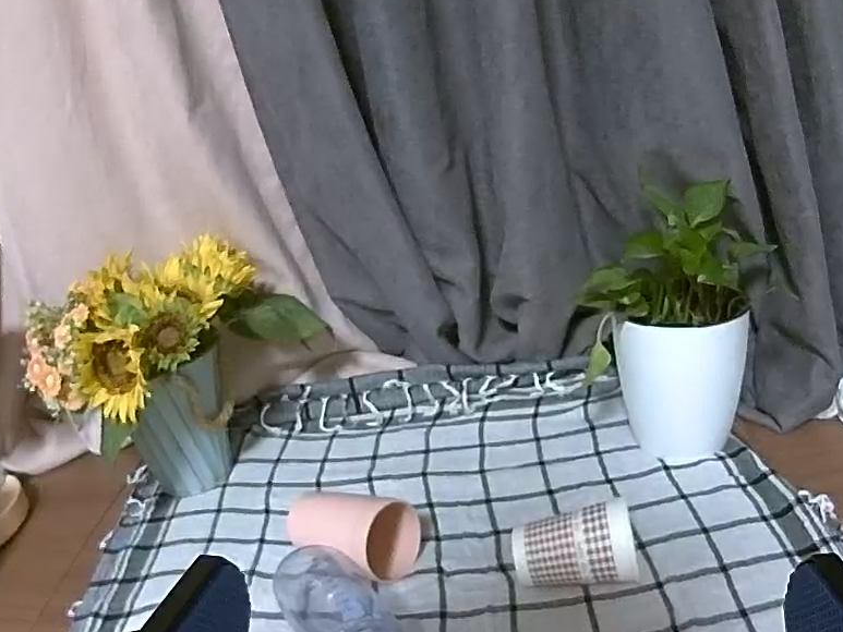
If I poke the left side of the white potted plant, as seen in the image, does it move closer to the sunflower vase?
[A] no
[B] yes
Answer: A
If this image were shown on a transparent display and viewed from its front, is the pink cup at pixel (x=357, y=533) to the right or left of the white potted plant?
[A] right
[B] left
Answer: B
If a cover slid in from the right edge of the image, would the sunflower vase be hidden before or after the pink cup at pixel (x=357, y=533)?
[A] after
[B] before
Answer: A
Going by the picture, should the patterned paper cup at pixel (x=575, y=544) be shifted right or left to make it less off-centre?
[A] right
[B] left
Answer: B
